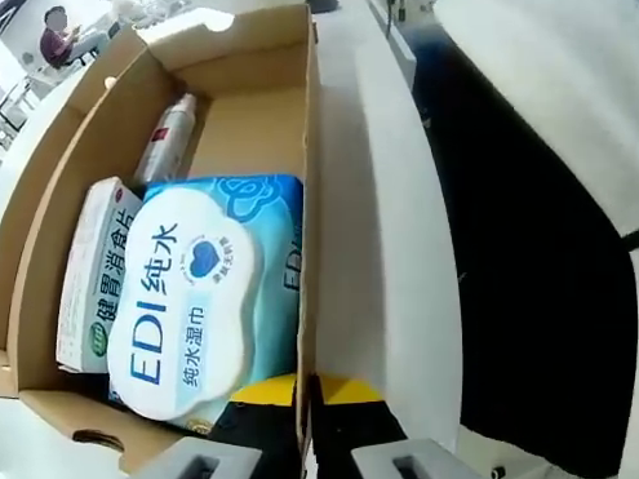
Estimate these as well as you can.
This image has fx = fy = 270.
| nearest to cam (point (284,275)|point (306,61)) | point (284,275) |
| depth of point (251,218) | 125mm |
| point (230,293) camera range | 104mm |
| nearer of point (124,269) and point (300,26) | point (124,269) |
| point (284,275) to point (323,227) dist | 69mm |
